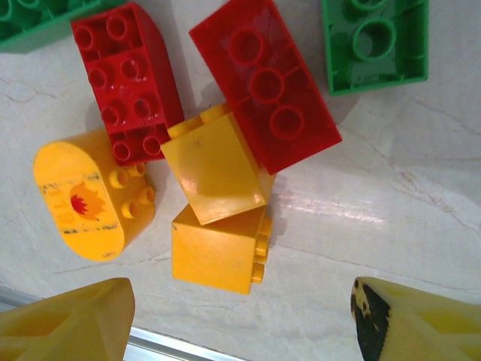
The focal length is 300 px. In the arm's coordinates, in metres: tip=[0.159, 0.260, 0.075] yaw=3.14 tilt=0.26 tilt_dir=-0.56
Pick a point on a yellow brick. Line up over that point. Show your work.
Yellow brick: at (221, 255)
Spot straight below the gripper: (261, 232)
Offset right in the image ≈ -0.017 m
Offset up in the image ≈ -0.009 m
Image right, in the arm's axes = (cos(yaw), sin(yaw)) = (cos(3.14), sin(3.14)) = (-1.000, 0.002)
Image up, in the arm's axes = (-sin(yaw), cos(yaw)) = (-0.002, -1.000)
Move = offset right * image right + offset up * image up = -0.017 * (-1.000, 0.002) + (-0.009) * (-0.002, -1.000) = (0.017, 0.009) m
New position = tip + move = (0.159, 0.260) + (0.017, 0.009) = (0.176, 0.269) m
Length of the move = sqrt(0.017^2 + 0.009^2) = 0.019 m
Lined up before moving (within 0.02 m)? 0.019 < 0.02, so yes
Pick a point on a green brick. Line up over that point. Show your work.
Green brick: at (376, 37)
Spot straight below the gripper: (261, 232)
Offset right in the image ≈ 0.040 m
Offset up in the image ≈ 0.078 m
Image right, in the arm's axes = (cos(yaw), sin(yaw)) = (cos(3.14), sin(3.14)) = (-1.000, 0.002)
Image up, in the arm's axes = (-sin(yaw), cos(yaw)) = (-0.002, -1.000)
Move = offset right * image right + offset up * image up = 0.040 * (-1.000, 0.002) + 0.078 * (-0.002, -1.000) = (-0.040, -0.078) m
New position = tip + move = (0.159, 0.260) + (-0.040, -0.078) = (0.119, 0.182) m
Length of the move = sqrt((-0.040)^2 + (-0.078)^2) = 0.088 m
Lined up before moving (within 0.02 m)? 0.088 >= 0.02, so no
